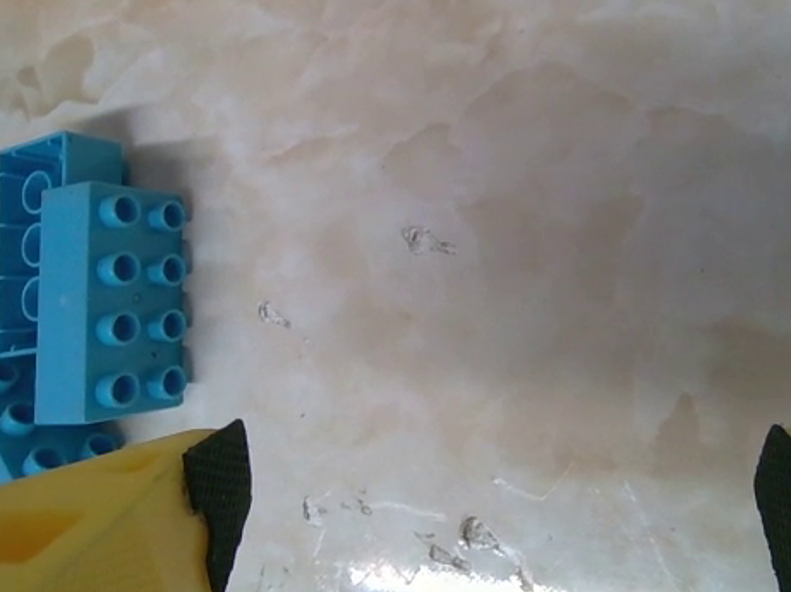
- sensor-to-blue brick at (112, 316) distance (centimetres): 17.6
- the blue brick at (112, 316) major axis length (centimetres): 6.2
